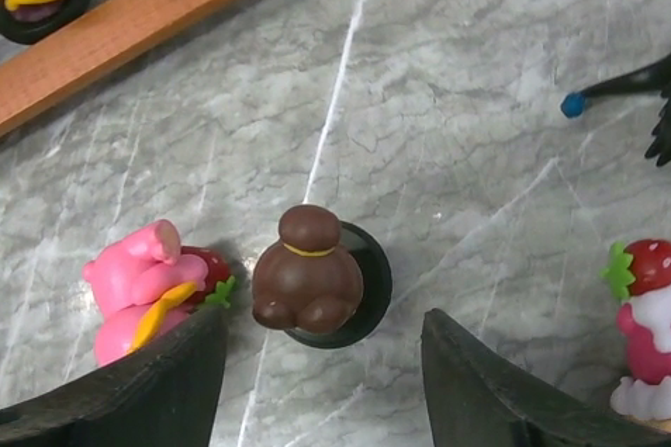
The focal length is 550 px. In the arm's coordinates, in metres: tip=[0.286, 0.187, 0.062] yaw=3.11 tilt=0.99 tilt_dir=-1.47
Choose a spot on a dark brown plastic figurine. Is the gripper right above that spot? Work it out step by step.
Dark brown plastic figurine: at (321, 284)
Where the gripper would land: (320, 323)
Error right in the image ≈ 0.001 m
Error up in the image ≈ 0.010 m
Image right, in the arm's axes = (cos(yaw), sin(yaw)) = (cos(3.11), sin(3.11)) = (-1.000, 0.032)
Image up, in the arm's axes = (-sin(yaw), cos(yaw)) = (-0.032, -1.000)
Move = error right × image right + error up × image up = 0.001 × (-1.000, 0.032) + 0.010 × (-0.032, -1.000) = (-0.001, -0.010) m
New position = tip + move = (0.286, 0.187) + (-0.001, -0.010) = (0.285, 0.177) m
Length of the move = √((-0.001)² + (-0.010)²) = 0.010 m
Lined up (within 0.02 m)? 0.010 < 0.02, so yes
